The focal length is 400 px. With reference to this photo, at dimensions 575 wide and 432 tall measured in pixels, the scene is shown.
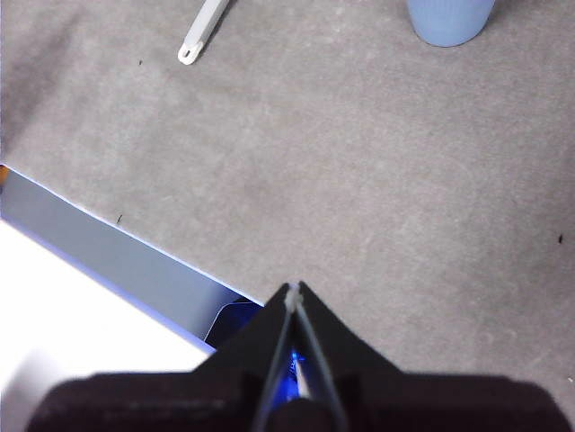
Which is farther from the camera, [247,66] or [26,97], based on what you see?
[26,97]

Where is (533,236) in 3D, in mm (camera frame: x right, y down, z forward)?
(158, 14, 269)

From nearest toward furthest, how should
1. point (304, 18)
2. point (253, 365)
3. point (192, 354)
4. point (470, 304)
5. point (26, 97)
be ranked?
point (253, 365) → point (470, 304) → point (192, 354) → point (304, 18) → point (26, 97)

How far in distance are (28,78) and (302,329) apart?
494mm

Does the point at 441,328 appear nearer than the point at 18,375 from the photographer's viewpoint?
Yes

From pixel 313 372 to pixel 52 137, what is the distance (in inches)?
16.97

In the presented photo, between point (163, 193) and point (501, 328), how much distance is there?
28.7cm

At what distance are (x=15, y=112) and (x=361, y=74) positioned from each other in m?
0.38

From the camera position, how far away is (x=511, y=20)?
304 millimetres

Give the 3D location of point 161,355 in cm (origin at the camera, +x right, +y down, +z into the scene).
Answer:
(-10.9, 11.5, 33.2)

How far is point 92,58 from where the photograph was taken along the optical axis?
42.9cm

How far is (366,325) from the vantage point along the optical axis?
288 mm

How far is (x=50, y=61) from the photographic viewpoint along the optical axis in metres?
0.45

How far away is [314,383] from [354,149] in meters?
0.25

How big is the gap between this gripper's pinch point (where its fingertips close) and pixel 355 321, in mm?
171

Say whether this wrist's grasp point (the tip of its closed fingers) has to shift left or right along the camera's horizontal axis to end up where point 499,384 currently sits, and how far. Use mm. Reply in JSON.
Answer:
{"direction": "right", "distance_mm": 29}

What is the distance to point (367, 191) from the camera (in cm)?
31.0

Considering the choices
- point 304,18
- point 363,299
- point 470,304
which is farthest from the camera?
point 304,18

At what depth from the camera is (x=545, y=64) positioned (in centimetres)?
29.0

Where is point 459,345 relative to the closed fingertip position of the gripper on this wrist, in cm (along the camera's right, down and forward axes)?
(10.9, 6.0, 13.4)

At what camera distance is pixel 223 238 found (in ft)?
1.11

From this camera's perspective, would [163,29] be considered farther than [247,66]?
Yes

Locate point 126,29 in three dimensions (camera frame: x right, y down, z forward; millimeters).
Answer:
(-175, -193, 424)

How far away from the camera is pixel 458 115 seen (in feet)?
0.99

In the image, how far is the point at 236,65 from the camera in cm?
37.3

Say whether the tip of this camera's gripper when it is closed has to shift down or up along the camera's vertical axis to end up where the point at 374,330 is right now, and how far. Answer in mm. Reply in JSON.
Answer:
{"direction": "down", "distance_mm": 56}

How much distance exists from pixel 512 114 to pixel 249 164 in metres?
0.20
